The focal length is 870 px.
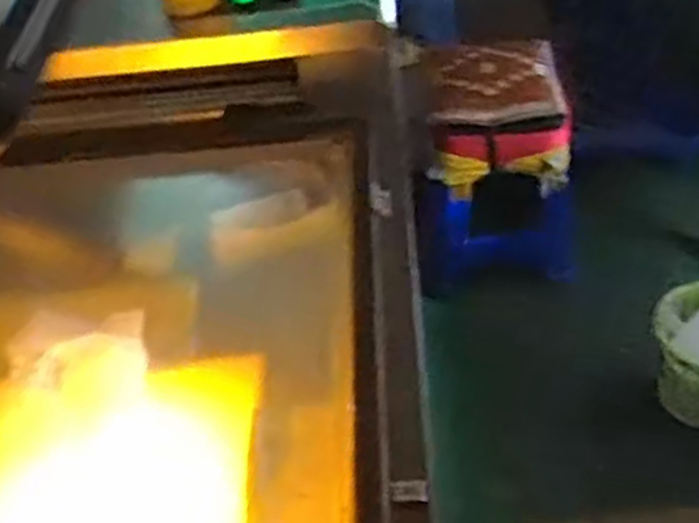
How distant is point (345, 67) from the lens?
3.969ft

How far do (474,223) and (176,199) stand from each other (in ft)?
2.959

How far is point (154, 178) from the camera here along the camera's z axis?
1.233 meters

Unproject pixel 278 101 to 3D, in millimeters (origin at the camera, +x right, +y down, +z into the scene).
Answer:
(-100, -227, 1240)

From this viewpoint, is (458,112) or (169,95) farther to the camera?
(458,112)

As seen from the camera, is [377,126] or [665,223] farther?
[665,223]

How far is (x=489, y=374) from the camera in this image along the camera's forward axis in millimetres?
2015

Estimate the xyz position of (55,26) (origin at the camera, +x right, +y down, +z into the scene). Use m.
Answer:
(-0.513, -0.410, 1.537)

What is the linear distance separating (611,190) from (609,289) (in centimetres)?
23.3

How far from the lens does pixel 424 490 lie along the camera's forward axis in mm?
790

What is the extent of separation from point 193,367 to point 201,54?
42.0cm

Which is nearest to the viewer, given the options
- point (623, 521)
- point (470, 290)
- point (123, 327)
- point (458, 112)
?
point (123, 327)

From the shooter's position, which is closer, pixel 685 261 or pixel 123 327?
pixel 123 327

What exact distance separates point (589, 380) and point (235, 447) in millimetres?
1239

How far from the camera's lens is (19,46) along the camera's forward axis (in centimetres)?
156.5

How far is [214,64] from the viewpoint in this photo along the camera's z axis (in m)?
1.191

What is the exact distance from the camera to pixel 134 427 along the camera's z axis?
1.049 metres

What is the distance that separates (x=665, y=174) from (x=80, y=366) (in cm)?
149.4

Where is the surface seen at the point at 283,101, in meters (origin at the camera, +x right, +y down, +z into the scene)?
(-0.093, -0.227, 1.240)

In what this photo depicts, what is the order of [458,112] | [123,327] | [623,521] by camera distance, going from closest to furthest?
[123,327] → [623,521] → [458,112]

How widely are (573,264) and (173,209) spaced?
3.624 ft

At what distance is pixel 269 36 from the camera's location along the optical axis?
3.824 feet

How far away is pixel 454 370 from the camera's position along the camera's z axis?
6.571 feet
